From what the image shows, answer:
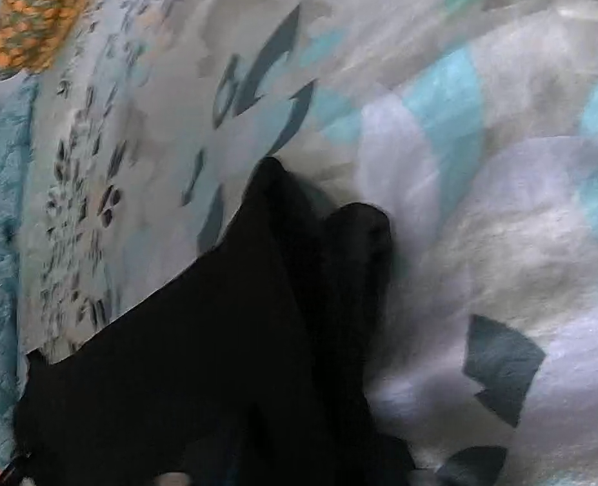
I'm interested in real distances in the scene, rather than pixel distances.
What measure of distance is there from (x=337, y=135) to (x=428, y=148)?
3.6 centimetres

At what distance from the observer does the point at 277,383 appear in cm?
11.3

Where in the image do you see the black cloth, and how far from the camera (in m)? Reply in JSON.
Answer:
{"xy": [225, 377], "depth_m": 0.129}

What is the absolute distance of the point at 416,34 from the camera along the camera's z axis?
4.19 inches

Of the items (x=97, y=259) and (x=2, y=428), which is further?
(x=2, y=428)

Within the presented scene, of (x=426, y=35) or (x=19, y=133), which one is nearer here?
(x=426, y=35)

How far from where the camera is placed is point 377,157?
0.11 meters

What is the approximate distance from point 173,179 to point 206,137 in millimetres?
36

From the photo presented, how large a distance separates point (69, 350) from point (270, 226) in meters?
0.35

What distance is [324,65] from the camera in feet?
0.45

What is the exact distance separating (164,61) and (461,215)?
0.874 ft

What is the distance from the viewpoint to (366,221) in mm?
106

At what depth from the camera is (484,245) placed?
8.3 cm

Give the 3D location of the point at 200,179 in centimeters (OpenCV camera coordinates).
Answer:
(-4.7, -3.2, 18.9)

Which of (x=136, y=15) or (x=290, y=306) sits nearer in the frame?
(x=290, y=306)

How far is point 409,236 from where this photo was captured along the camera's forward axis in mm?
100

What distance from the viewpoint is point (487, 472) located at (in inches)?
2.76

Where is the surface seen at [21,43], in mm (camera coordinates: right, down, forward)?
(-784, -618, 841)
